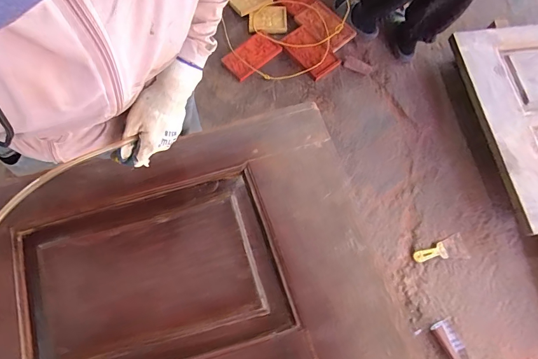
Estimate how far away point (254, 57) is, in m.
1.619
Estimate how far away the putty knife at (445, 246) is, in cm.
131.8
